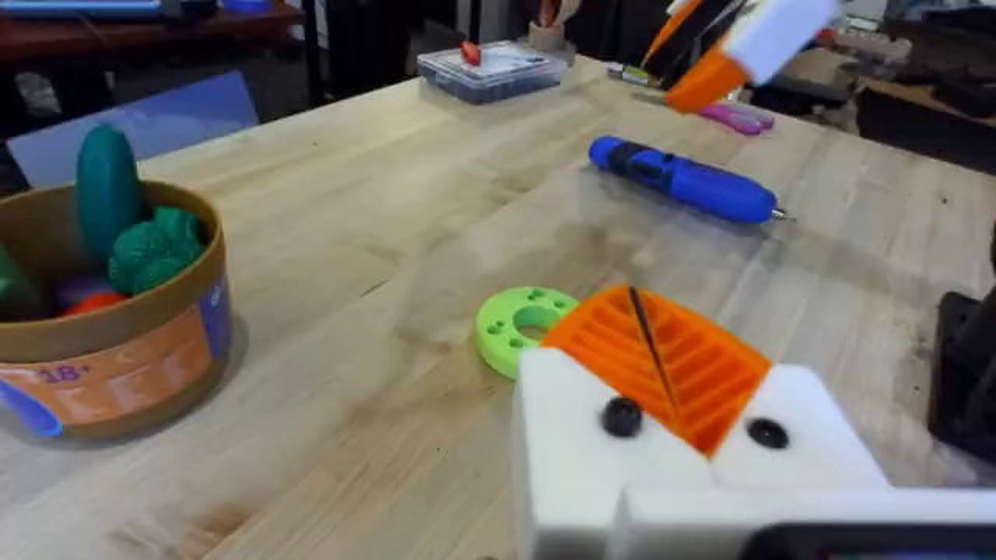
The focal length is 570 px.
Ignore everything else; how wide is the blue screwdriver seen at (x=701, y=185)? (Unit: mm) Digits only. 43
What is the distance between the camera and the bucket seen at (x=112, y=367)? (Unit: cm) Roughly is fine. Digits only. 28
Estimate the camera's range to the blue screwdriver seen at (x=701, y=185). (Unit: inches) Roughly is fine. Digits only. 23
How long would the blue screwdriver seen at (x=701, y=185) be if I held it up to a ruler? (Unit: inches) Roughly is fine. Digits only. 9
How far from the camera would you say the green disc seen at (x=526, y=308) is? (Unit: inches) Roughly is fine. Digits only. 16
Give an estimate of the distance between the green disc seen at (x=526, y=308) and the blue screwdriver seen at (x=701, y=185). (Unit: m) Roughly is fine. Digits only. 0.27
